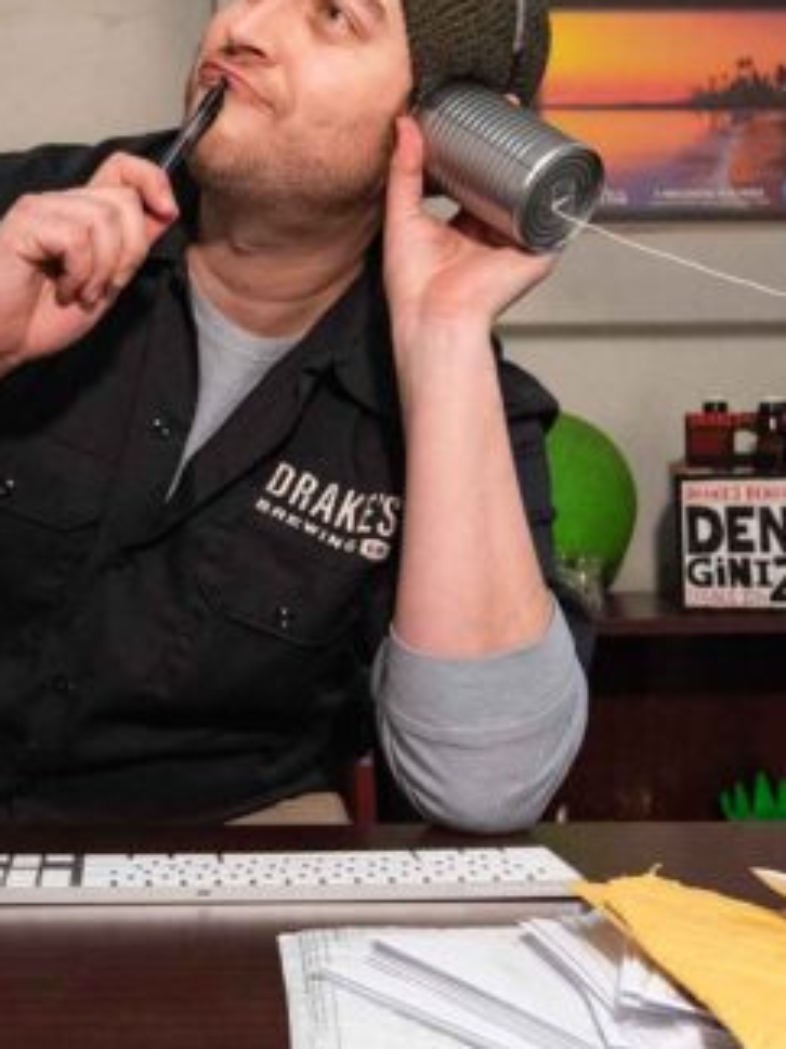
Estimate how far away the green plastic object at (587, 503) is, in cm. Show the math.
Endpoints: (584, 417), (594, 595)
Physical size ~ 21.3 cm
Size in the image = sqrt((594 - 584)**2 + (595 - 417)**2) = 178 px
Focal length ~ 2190 px
Depth = focal length * physical size / size in the image = 2190 * 21.3 / 178 = 262.1 cm
